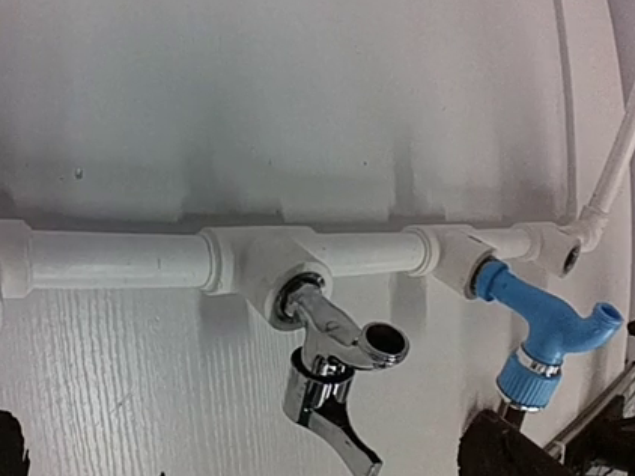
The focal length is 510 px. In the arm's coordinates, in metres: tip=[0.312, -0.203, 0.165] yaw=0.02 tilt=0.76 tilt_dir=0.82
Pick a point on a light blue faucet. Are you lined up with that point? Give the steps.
Light blue faucet: at (528, 380)
Spot straight below the gripper: (61, 314)
Offset right in the picture ≈ 0.230 m
Offset up in the picture ≈ -0.052 m
Picture right, in the arm's axes = (cos(yaw), sin(yaw)) = (cos(0.02), sin(0.02)) = (1.000, 0.020)
Picture up, in the arm's axes = (-sin(yaw), cos(yaw)) = (-0.020, 1.000)
Move = offset right * picture right + offset up * picture up = 0.230 * (1.000, 0.020) + (-0.052) * (-0.020, 1.000) = (0.231, -0.047) m
New position = tip + move = (0.312, -0.203) + (0.231, -0.047) = (0.543, -0.250) m
Length of the move = sqrt(0.231^2 + (-0.047)^2) = 0.236 m
Lined up (within 0.02 m)? 0.236 >= 0.02, so no
